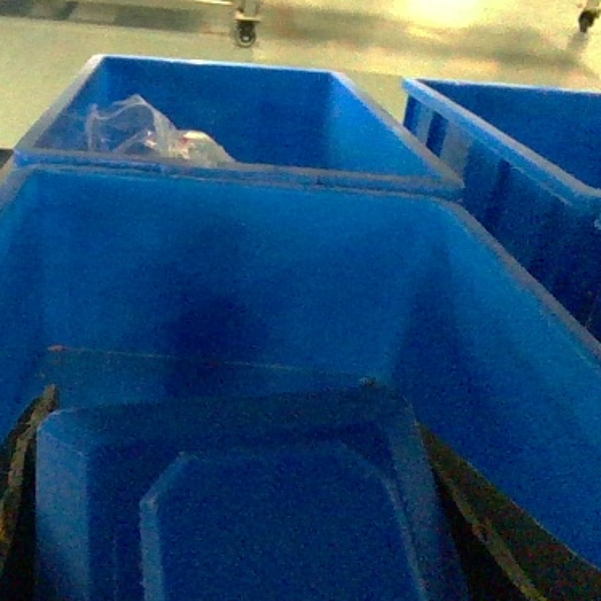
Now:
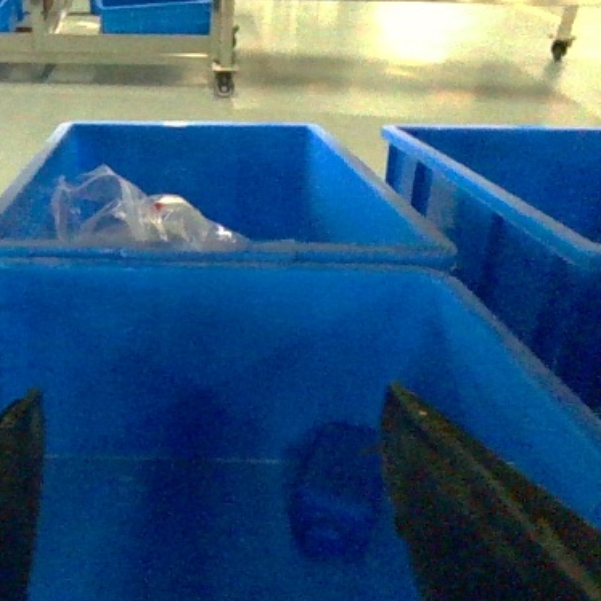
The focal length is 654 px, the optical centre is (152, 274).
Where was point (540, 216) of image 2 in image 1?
[545, 162]
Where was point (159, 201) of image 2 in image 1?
[185, 136]
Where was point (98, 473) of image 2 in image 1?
[125, 366]
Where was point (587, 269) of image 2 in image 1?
[582, 210]
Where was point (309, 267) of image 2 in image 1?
[330, 190]
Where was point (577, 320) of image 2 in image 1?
[568, 257]
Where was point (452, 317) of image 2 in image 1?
[455, 239]
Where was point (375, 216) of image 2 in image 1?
[391, 155]
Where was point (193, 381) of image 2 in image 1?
[216, 289]
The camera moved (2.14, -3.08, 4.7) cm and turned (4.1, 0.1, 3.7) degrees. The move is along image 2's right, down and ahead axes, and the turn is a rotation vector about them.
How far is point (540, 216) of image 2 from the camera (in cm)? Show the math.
Same point in image 1: (545, 162)
Lens distortion: small
Without the rotation = (545, 162) rotated by (-4.1, -0.1, -3.7) degrees = (533, 185)
Parallax in y = 185 - 216 = -31 px
Pixels from centre = 185 - 274 = -89 px
Depth = (focal length * move down - pixels from centre * move ahead) / parallax = (654 * (-3.08) - (-89) * 4.7) / (-31) = (-2014.32 - (-418.3)) / (-31) = -1596.02 / (-31) = 51.5 cm
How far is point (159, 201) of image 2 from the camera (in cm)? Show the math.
Same point in image 1: (185, 136)
Lens distortion: small
Without the rotation = (185, 136) rotated by (-4.1, -0.1, -3.7) degrees = (176, 182)
Parallax in y = 182 - 201 = -19 px
Pixels from centre = 182 - 274 = -92 px
Depth = (focal length * move down - pixels from centre * move ahead) / parallax = (654 * (-3.08) - (-92) * 4.7) / (-19) = (-2014.32 - (-432.4)) / (-19) = -1581.92 / (-19) = 83.3 cm
